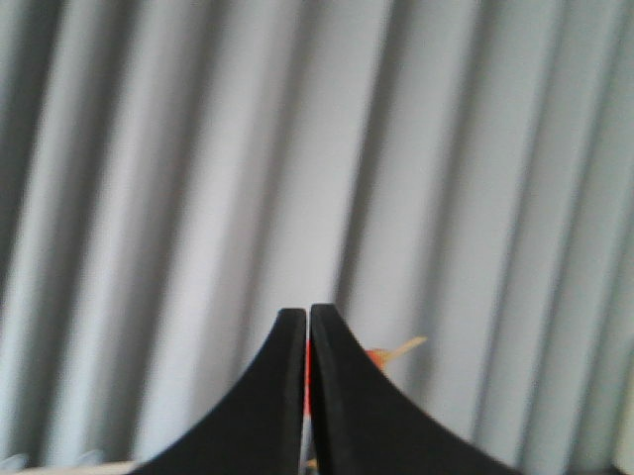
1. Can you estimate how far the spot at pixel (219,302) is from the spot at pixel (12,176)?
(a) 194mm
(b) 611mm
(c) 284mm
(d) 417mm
(c)
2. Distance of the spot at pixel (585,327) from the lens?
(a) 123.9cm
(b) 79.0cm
(b)
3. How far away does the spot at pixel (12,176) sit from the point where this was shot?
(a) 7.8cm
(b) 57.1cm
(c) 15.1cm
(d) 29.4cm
(b)
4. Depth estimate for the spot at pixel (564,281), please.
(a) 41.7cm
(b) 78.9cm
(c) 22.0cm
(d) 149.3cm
(b)
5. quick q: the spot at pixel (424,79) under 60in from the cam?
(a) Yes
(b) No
(a)
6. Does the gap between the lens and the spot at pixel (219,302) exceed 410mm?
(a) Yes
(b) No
(a)
